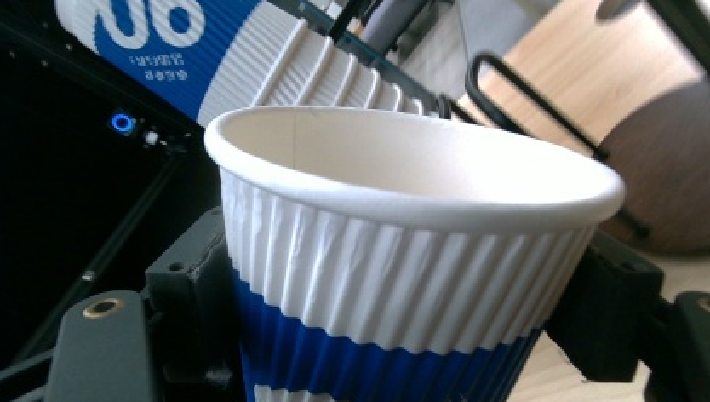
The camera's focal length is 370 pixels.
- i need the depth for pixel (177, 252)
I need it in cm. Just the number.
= 7.1
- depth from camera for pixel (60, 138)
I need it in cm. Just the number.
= 113.8
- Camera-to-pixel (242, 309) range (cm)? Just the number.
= 6.9
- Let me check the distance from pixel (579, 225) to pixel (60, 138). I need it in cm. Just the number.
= 145.4
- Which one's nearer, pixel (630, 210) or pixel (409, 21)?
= pixel (630, 210)
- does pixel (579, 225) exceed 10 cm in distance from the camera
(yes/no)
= No
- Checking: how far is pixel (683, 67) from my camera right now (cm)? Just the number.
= 24.0
